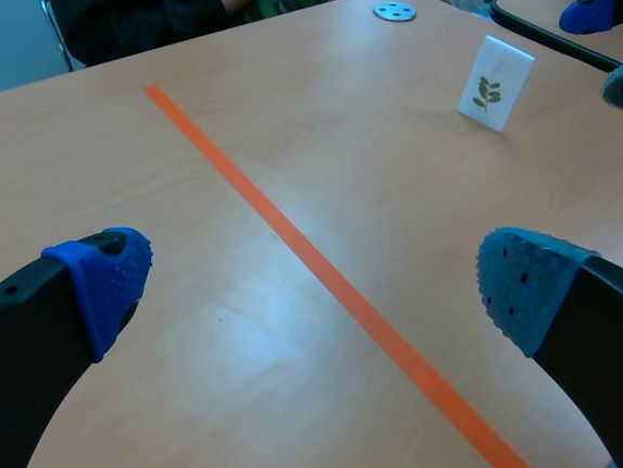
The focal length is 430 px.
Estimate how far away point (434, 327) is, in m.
0.338
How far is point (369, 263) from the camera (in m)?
0.375
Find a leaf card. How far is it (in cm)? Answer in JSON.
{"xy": [495, 82], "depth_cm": 48.7}
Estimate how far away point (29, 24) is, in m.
0.937
